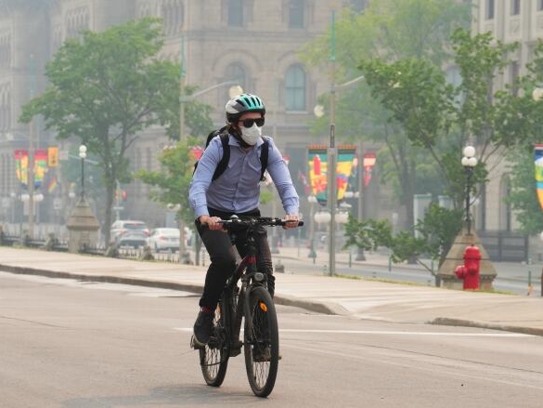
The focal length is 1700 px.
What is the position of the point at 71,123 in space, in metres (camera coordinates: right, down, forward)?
(-9.36, -3.79, 79.85)

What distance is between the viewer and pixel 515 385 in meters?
12.9

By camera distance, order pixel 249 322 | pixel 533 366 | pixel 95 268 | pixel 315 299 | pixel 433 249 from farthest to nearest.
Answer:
pixel 433 249 > pixel 95 268 > pixel 315 299 > pixel 533 366 > pixel 249 322

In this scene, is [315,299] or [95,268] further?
[95,268]

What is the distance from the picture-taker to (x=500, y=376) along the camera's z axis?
44.6 ft

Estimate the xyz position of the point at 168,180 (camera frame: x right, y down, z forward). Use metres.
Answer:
(-4.53, -1.02, 74.80)

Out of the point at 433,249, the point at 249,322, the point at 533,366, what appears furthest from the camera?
the point at 433,249

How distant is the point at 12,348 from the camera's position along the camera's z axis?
50.8 feet

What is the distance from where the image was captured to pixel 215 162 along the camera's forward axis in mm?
12388

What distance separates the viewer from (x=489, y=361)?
15.1 metres

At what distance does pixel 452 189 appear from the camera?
5060 cm

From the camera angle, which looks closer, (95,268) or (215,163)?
(215,163)

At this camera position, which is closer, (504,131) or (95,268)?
(95,268)

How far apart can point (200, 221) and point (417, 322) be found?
30.3 feet

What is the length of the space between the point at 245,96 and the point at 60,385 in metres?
2.53

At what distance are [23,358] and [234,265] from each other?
2.96 m

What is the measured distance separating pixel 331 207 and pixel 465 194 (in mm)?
8766

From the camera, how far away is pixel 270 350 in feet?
38.0

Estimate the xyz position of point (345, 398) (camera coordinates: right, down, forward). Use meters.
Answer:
(0.52, 1.37, 11.96)

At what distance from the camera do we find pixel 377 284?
28.5 metres

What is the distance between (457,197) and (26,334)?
34617 millimetres

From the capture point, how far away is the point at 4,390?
12192 millimetres

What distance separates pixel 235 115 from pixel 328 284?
16.1m
